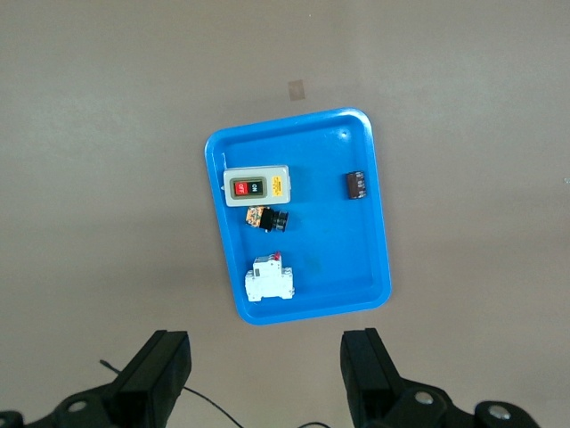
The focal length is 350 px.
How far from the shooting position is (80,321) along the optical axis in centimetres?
63.5

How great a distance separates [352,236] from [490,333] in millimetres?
313

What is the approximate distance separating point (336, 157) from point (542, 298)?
0.444 m

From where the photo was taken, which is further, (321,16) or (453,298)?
(453,298)

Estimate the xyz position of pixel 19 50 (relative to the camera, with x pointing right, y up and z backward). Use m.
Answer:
(-0.430, 0.268, -0.549)

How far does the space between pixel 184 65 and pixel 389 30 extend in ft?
1.067

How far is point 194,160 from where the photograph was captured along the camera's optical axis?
22.61 inches

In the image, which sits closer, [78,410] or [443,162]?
[78,410]

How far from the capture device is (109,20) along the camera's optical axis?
53.7 cm

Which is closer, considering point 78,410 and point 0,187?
point 78,410

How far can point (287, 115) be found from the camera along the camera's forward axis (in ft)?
1.829

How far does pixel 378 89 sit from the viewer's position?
54.6cm

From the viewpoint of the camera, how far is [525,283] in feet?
1.967

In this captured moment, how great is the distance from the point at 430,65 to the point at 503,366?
0.550 meters

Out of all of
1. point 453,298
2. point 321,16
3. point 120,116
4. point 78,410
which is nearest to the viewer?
point 78,410

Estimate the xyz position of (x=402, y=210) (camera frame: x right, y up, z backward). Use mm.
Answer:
(193, 12, -581)

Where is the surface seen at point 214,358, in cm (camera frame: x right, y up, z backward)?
(-13.8, -26.3, -64.3)

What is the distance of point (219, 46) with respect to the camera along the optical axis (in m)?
0.540

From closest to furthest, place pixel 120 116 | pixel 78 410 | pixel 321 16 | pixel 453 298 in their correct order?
pixel 78 410
pixel 321 16
pixel 120 116
pixel 453 298

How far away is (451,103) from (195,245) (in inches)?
19.03

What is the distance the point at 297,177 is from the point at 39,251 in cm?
47.8

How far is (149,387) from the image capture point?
14.7 centimetres

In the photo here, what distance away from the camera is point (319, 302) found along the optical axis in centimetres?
60.0
